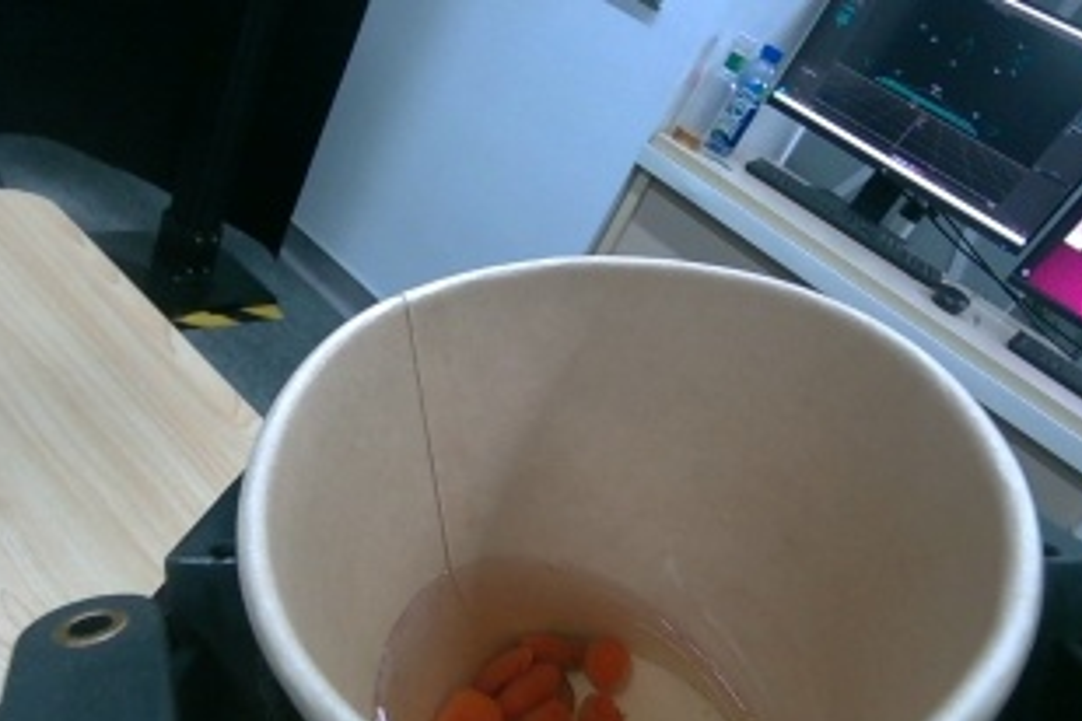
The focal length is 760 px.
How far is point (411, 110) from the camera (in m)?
1.614
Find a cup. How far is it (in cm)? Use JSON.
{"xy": [632, 404], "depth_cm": 11.4}
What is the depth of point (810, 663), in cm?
9.9
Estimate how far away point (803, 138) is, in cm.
187.6
